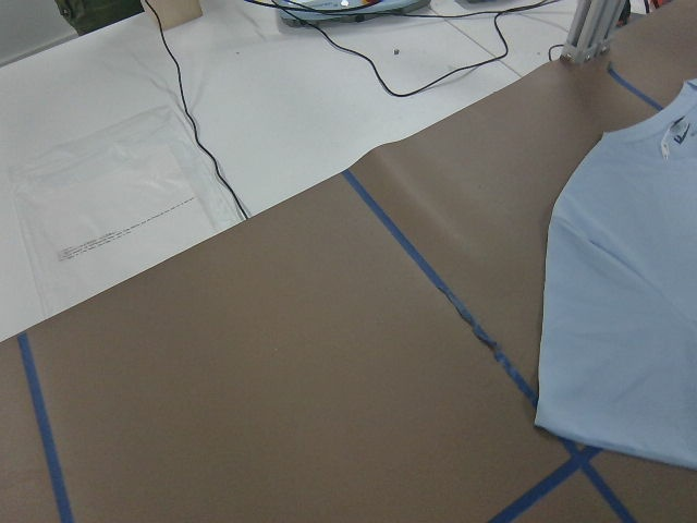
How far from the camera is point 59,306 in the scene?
0.671 m

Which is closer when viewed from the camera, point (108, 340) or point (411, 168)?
point (108, 340)

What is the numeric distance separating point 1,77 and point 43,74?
0.081 meters

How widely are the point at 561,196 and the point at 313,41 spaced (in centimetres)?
58.5

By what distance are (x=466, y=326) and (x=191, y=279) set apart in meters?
0.301

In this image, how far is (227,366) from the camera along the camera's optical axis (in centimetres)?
50.3

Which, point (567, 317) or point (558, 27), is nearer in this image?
point (567, 317)

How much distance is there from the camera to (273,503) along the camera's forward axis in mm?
434

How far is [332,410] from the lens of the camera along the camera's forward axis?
0.475 meters

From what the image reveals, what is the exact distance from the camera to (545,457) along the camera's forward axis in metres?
0.442

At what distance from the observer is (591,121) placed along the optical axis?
0.655 m

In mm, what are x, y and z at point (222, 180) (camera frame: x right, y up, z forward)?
(-193, 129, 775)

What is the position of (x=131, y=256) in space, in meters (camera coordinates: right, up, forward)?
(-0.304, 0.011, 0.707)

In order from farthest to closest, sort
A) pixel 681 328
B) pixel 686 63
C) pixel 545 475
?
pixel 686 63, pixel 681 328, pixel 545 475

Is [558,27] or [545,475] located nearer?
[545,475]

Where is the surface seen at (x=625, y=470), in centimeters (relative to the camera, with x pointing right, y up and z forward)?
(23.7, -17.7, 43.3)

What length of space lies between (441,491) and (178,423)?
0.247m

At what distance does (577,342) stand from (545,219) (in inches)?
5.97

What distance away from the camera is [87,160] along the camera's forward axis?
2.669ft

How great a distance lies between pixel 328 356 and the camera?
1.651ft

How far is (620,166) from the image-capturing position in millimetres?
612

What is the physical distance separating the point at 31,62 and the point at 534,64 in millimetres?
935

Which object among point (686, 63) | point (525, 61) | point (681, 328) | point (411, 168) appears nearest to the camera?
point (681, 328)
